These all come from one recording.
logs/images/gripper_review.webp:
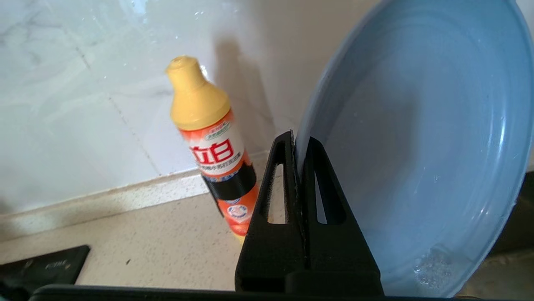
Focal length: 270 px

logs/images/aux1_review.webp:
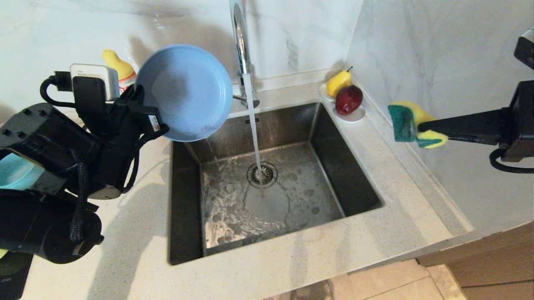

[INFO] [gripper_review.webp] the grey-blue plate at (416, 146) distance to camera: 0.19 metres
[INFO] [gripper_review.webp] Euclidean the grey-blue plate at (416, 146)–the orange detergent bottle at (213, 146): 0.19 metres
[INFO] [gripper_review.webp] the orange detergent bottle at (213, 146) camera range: 0.29 metres
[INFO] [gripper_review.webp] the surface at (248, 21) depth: 0.34 metres
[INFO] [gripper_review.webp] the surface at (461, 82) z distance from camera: 0.18 metres
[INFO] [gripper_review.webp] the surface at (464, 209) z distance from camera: 0.21 metres
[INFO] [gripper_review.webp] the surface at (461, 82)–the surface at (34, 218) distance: 0.62 metres
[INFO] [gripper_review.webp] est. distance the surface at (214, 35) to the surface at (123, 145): 0.21 metres
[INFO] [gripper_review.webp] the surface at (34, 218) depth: 0.47 metres
